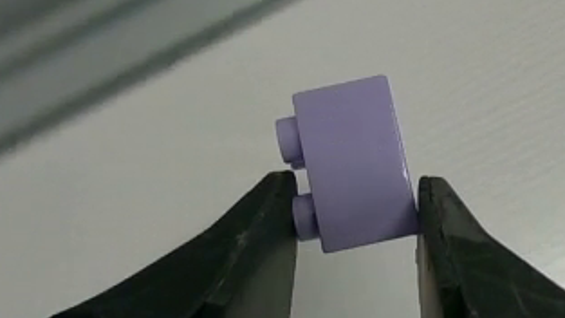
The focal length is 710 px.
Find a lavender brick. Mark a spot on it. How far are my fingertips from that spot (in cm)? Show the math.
Where the fingertips would meet: at (354, 192), depth ≈ 14.9 cm
Lavender brick: at (347, 161), depth ≈ 13.1 cm
Forward = object depth - fingertip depth = 13.1 - 14.9 = -1.8 cm
Right of the fingertips ≈ -0.1 cm
Down from the fingertips ≈ -0.8 cm
Total distance = √(forward² + right² + down²) = √((-1.8)² + (-0.1)² + (-0.8)²) = 2.0 cm
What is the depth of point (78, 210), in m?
0.26
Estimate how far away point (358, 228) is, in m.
0.13
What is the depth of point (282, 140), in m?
0.14
